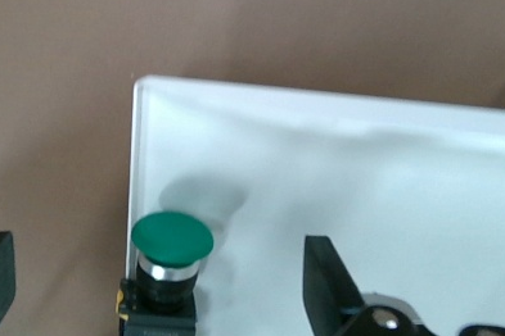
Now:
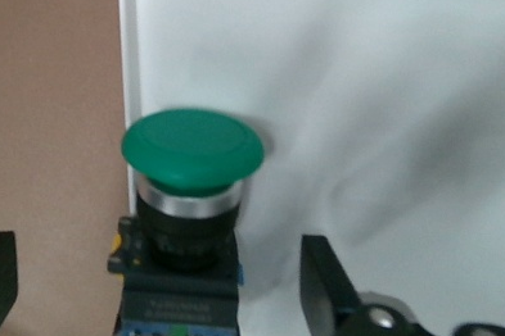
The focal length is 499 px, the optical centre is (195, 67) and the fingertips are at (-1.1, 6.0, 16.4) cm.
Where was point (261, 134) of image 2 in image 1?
[214, 232]
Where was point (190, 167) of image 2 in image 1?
[172, 248]
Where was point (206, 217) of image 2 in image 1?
[178, 280]
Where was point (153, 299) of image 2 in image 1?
[145, 330]
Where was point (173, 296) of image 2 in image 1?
[157, 328]
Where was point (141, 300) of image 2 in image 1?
[138, 331]
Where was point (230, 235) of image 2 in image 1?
[191, 292]
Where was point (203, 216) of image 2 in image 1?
[177, 279]
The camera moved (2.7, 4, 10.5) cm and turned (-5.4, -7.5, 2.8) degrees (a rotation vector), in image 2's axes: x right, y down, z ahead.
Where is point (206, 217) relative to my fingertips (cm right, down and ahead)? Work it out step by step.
In image 1: (178, 280)
Lens distortion: small
With the camera's turn undone = (178, 280) rotated by (5.4, 7.5, -2.8) degrees = (252, 226)
Shift in x = 252 − 206 = 46 px
Pixels from centre = 252 − 195 = 57 px
Depth = (focal length × move right − pixels from centre × move ahead) / shift = (499 × 2.7 − 57 × 10.5) / 46 = (1347.3 − 598.5) / 46 = 748.8 / 46 = 16.3 cm
Right of the camera = (x − centre x) × depth / focal length = (206 − 195) × 16.3 / 499 = 0.4 cm
Down from the camera = (y − centre y) × depth / focal length = (217 − 67) × 16.3 / 499 = 4.9 cm
Offset = (right, down, depth) − fingertips = (0.4, 4.9, 16.3) − (-1.1, 6.0, 16.4) = (1.5, -1.1, -0.1) cm
Would the fingertips close on that exact spot? maybe
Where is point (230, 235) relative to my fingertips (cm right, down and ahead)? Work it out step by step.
In image 1: (191, 292)
Lens distortion: small
With the camera's turn undone = (191, 292) rotated by (5.4, 7.5, -2.8) degrees = (265, 238)
Shift in x = 265 − 230 = 35 px
Pixels from centre = 265 − 195 = 70 px
Depth = (focal length × move right − pixels from centre × move ahead) / shift = (499 × 2.7 − 70 × 10.5) / 35 = (1347.3 − 735) / 35 = 612.3 / 35 = 17.5 cm
Right of the camera = (x − centre x) × depth / focal length = (230 − 195) × 17.5 / 499 = 1.2 cm
Down from the camera = (y − centre y) × depth / focal length = (235 − 67) × 17.5 / 499 = 5.9 cm
Offset = (right, down, depth) − fingertips = (1.2, 5.9, 17.5) − (-1.1, 6.0, 16.4) = (2.3, -0.1, 1.1) cm
Would the fingertips close on that exact spot? maybe
